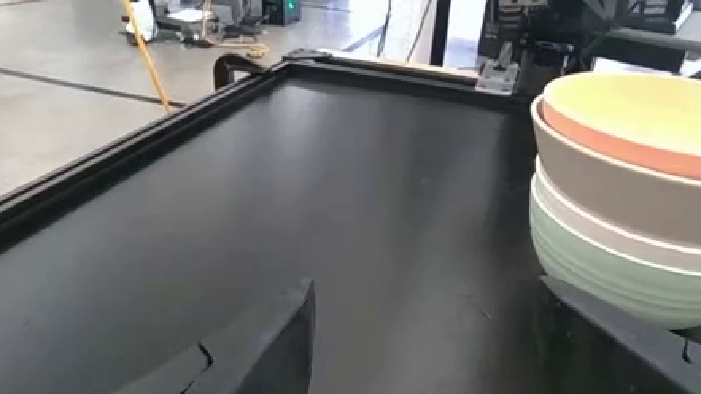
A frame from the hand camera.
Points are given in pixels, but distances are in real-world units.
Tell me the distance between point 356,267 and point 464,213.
around 12.6 cm
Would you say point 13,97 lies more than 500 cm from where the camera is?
no
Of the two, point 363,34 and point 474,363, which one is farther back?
point 363,34
